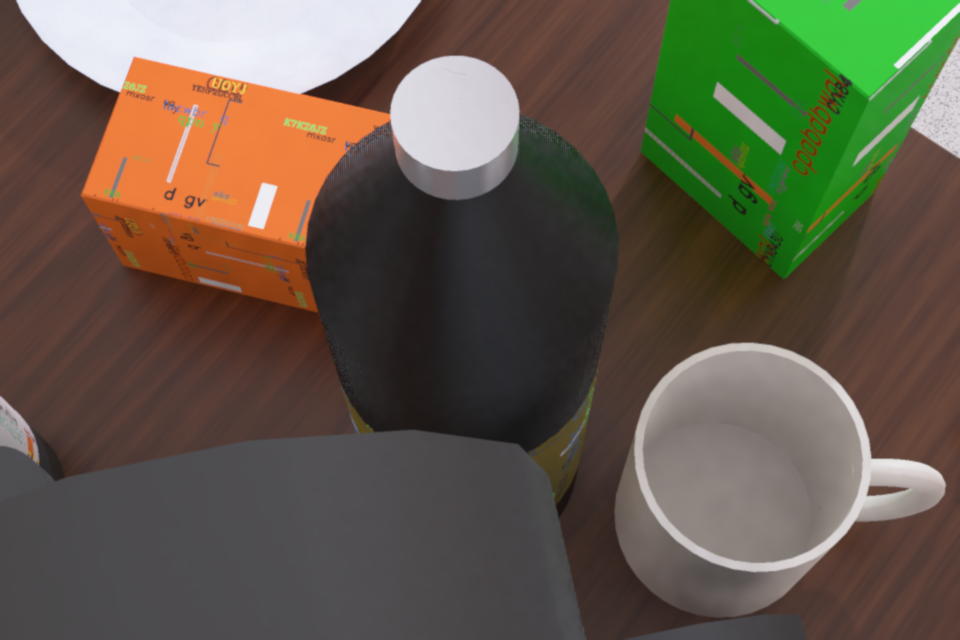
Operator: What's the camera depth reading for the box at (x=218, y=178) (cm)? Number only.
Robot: 61
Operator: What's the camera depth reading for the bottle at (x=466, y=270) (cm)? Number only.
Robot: 39
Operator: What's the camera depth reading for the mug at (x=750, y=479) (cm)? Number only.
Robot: 64
